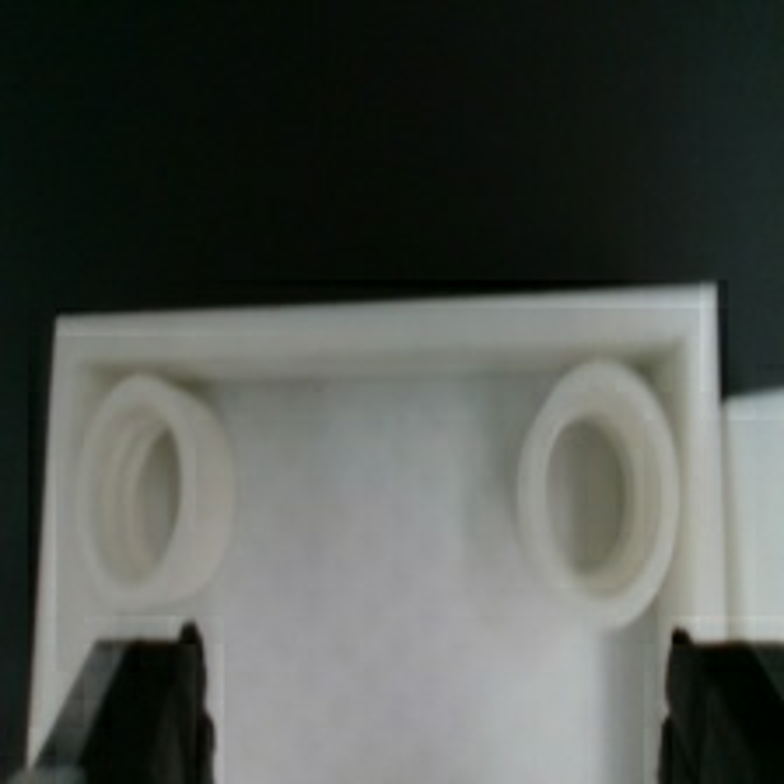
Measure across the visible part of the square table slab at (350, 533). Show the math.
Actual span ≈ 16.4 cm
Endpoints: (43, 533), (722, 533)
Span in pixels = 722 − 43 = 679 px
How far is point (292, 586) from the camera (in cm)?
16.0
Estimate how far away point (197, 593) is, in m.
0.164
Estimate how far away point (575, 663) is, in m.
0.148
